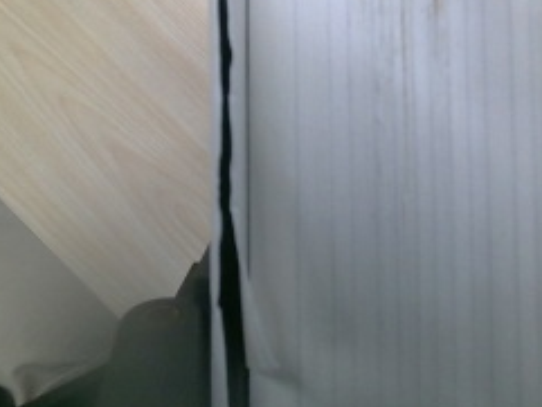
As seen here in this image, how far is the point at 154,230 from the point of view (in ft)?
0.97

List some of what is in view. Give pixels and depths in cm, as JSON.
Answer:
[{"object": "page block", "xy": [408, 194], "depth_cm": 6.6}]

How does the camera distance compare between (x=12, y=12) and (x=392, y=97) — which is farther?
(x=12, y=12)

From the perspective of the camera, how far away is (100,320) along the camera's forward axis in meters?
0.38

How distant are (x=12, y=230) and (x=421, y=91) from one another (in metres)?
0.40

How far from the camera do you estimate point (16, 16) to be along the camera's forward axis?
0.31 m

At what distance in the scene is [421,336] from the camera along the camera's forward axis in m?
0.07

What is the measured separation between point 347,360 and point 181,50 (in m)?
0.26

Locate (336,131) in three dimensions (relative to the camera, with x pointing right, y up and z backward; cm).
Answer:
(0.9, 1.0, -6.8)

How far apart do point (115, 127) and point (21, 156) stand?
0.06m

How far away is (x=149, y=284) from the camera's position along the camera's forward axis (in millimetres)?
299

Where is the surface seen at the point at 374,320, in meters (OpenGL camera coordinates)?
(0.014, -0.016, -0.067)

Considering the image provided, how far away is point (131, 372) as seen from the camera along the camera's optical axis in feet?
0.21

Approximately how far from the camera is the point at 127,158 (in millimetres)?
298

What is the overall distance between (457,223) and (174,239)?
0.804 feet

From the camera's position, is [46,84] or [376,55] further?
[46,84]

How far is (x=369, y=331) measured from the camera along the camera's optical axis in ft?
0.22
